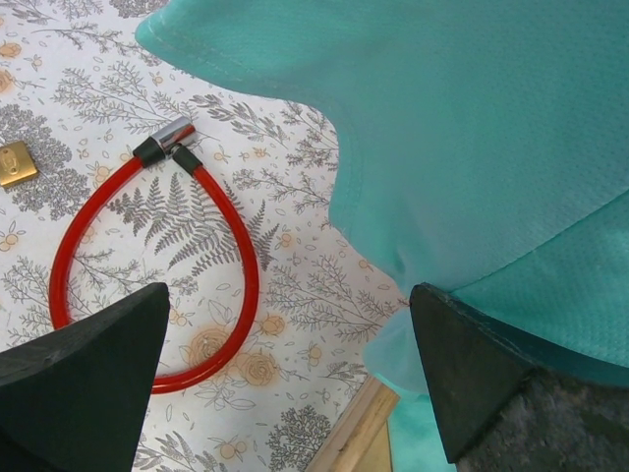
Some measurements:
(1) Depth of the smaller padlock at (4, 165) from the viewer? Reply in plain English.
Solution: Relative to the camera, the smaller padlock at (4, 165) sits at a depth of 35.4 centimetres.
(2) What's the spatial distance between the hanging teal shirt at (511, 147) and the smaller padlock at (4, 165)? Reply in plain English.
Solution: Going straight from the hanging teal shirt at (511, 147) to the smaller padlock at (4, 165) covers 40.6 centimetres.
(3) Guess how far the hanging teal shirt at (511, 147) is from the lens. Reply in plain English.
Solution: The estimated depth of the hanging teal shirt at (511, 147) from the camera is 10.1 centimetres.
(4) What's the camera depth reading for the surface at (509, 24)? Reply in plain English.
Solution: As far as I can tell, the surface at (509, 24) is 8.9 centimetres from the camera.
